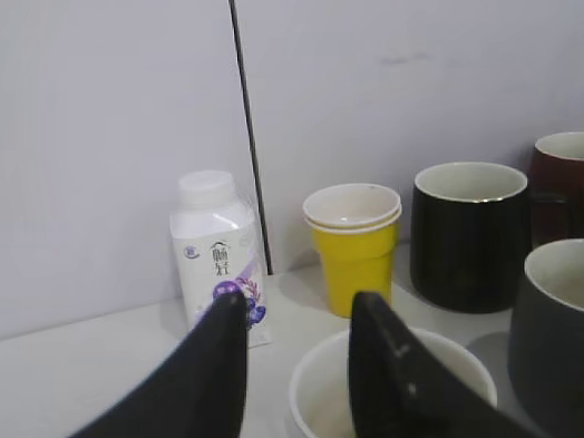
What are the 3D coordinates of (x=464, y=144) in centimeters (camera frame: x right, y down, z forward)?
(15.7, -6.8, 50.2)

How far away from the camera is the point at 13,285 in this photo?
425mm

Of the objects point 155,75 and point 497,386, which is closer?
point 497,386

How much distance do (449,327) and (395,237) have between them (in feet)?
0.238

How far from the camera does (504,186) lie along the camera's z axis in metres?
0.422

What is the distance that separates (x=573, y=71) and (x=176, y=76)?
1.195 ft

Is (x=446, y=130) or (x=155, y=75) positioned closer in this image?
(x=155, y=75)

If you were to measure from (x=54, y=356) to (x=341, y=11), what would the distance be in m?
0.339

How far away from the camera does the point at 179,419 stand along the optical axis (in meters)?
0.074

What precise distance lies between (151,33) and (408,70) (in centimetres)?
21.2

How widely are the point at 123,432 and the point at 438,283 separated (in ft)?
1.206

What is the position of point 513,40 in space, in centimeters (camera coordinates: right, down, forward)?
(19.4, -15.7, 47.9)

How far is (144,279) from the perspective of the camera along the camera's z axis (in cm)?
45.3

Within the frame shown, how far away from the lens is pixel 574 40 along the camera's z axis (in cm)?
49.8

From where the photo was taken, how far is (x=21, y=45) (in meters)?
0.365

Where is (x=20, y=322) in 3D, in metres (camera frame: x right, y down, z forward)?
(-0.213, 0.081, 0.437)

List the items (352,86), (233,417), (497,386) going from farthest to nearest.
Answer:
(352,86) → (497,386) → (233,417)

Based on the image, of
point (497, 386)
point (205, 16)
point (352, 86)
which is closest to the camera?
point (497, 386)

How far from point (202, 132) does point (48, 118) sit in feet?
0.361

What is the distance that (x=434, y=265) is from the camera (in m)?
0.412

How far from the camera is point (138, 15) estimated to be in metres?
0.379

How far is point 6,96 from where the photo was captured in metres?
0.374

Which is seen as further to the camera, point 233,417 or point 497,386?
point 497,386
